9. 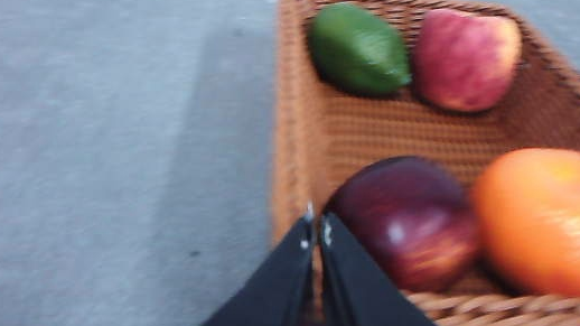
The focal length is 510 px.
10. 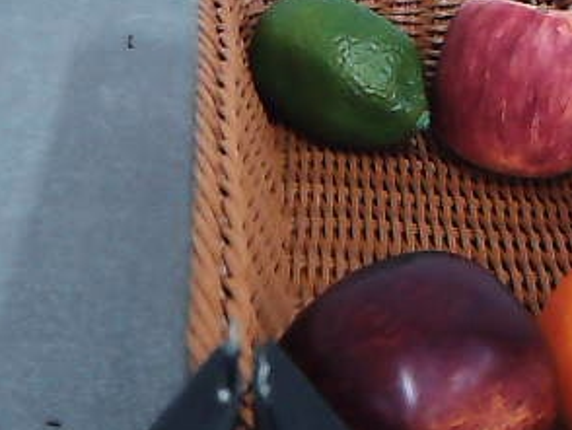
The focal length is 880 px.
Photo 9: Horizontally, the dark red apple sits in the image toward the right.
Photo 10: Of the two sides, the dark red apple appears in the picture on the right.
